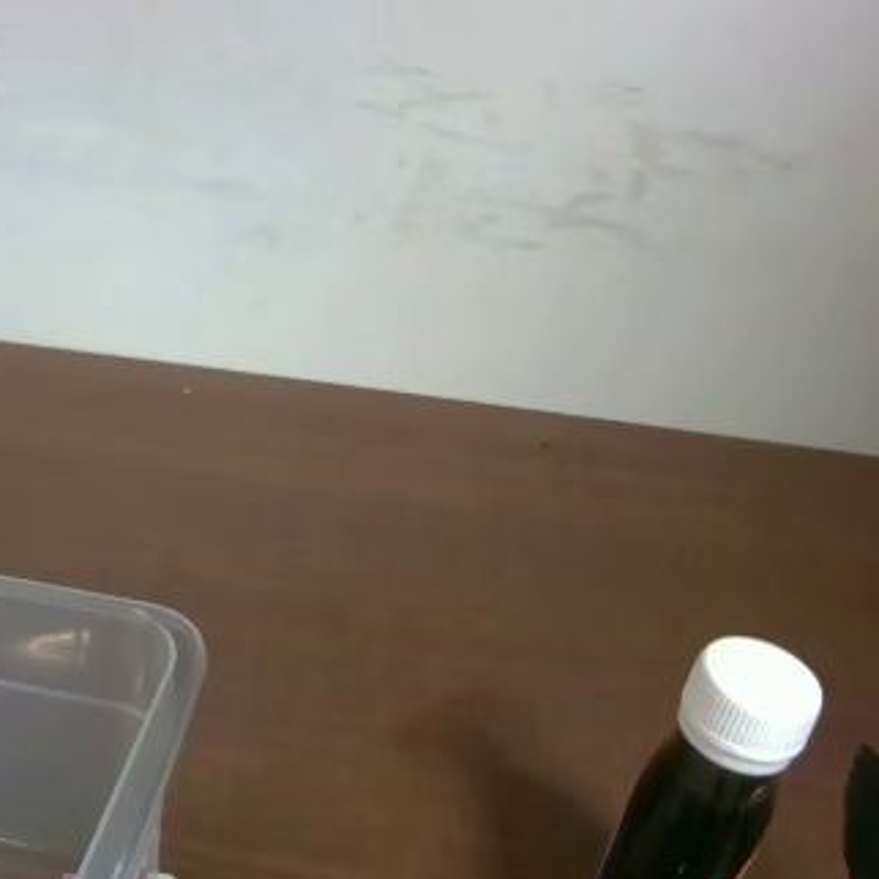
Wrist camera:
Using the gripper's own axes, the move from the fingertips to the small dark bottle is 9 centimetres right, 9 centimetres down and 9 centimetres forward.
